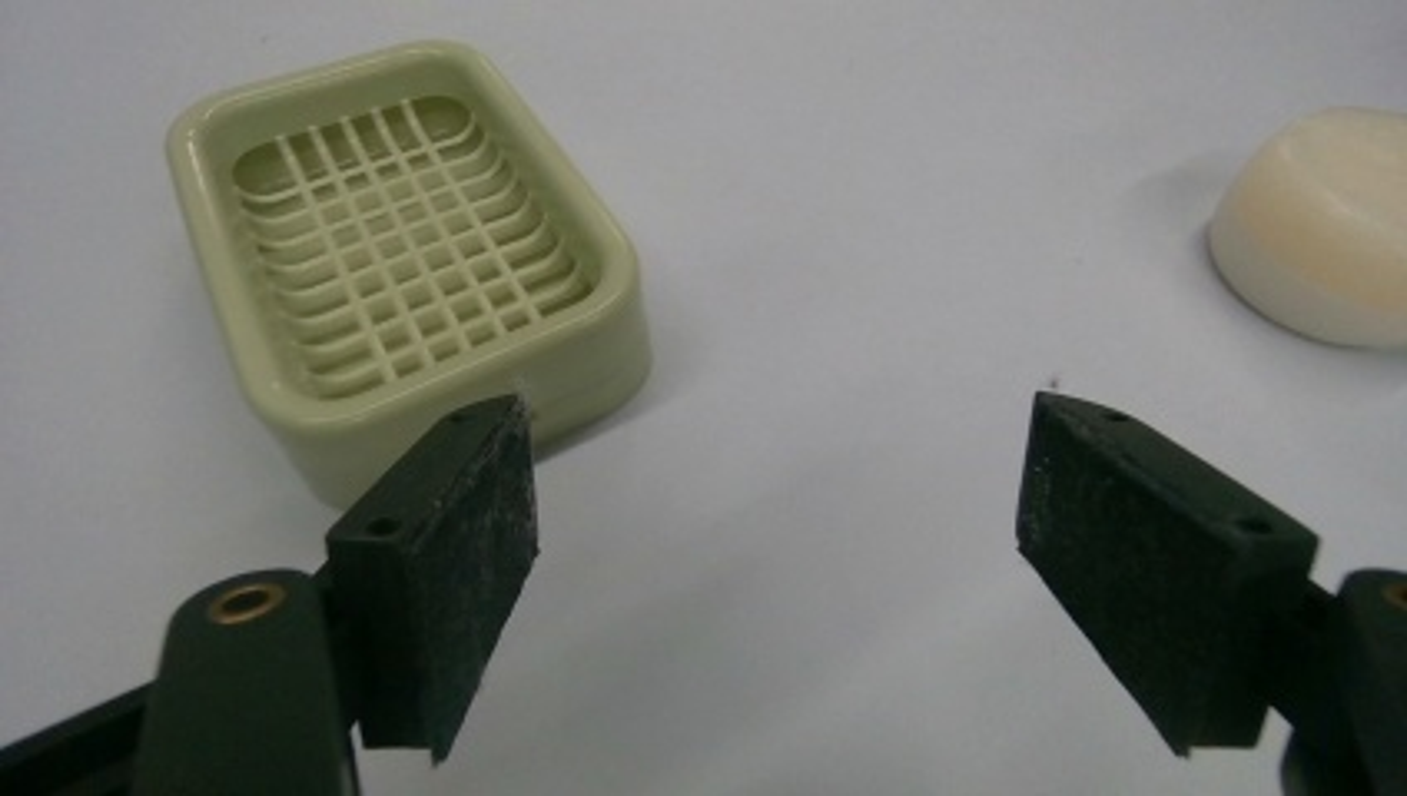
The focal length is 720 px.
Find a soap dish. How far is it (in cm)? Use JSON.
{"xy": [416, 257], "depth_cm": 17.8}
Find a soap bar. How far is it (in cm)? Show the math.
Pixel: (1305, 237)
Edges: (1307, 117), (1307, 336)
Size in pixels = 336 - 117 = 219 px
Actual size ≈ 6.0 cm
Distance from the camera = focal length × actual size / size in pixels = 720 × 6.0 / 219 = 19.7 cm
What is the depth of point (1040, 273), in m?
0.207
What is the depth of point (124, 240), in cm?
20.1
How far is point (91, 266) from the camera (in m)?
0.195
